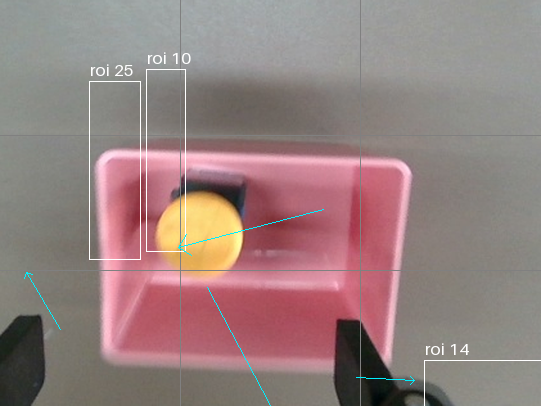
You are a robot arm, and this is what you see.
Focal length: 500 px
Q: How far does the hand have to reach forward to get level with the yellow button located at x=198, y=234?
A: 6.1 centimeters.
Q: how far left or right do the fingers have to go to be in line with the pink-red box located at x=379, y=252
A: Right: 9.0 centimeters.
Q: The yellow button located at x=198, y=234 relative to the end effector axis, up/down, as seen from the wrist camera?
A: Up: 1.6 centimeters.
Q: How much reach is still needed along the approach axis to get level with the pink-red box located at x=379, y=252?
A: 9.0 centimeters.
